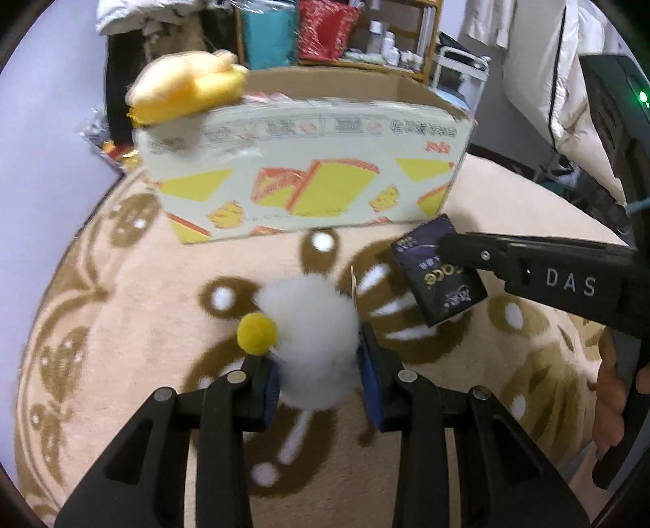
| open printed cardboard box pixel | (309,179) |
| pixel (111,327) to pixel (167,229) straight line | 0.110 m |
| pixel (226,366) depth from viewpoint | 0.150 m |
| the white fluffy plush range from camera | 0.090 m |
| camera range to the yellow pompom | 0.087 m |
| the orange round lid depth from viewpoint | orange round lid not found |
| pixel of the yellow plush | (183,87) |
